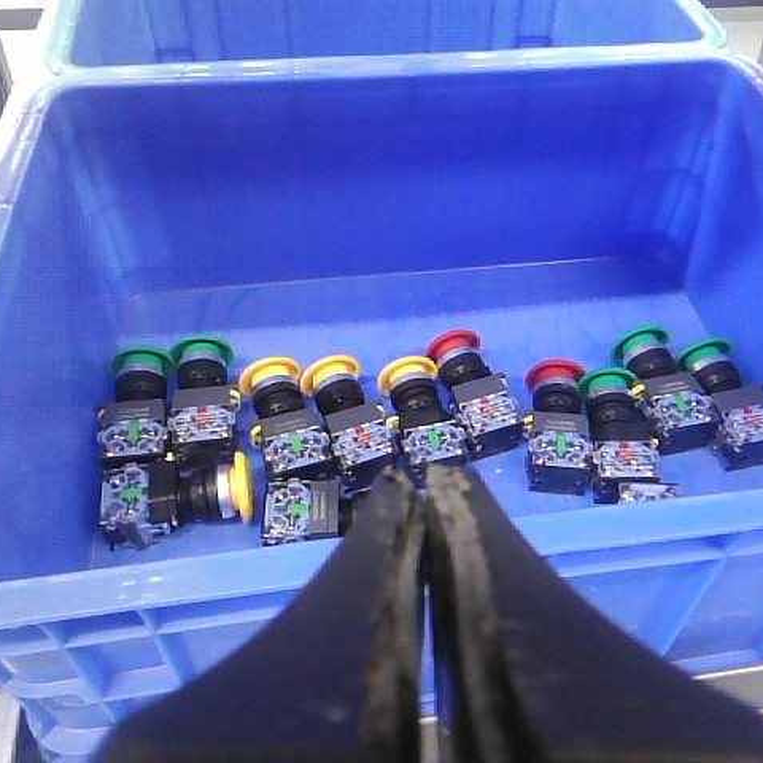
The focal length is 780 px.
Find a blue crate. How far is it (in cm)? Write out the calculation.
Location: (97, 32)
Edges: (51, 35), (724, 35)
Size in pixels = 724 - 51 = 673 px
Physical size ~ 42.0 cm
Depth = focal length * physical size / size in pixels = 780 * 42.0 / 673 = 48.7 cm
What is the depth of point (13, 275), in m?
0.347
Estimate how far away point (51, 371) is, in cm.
38.0
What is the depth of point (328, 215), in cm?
51.9
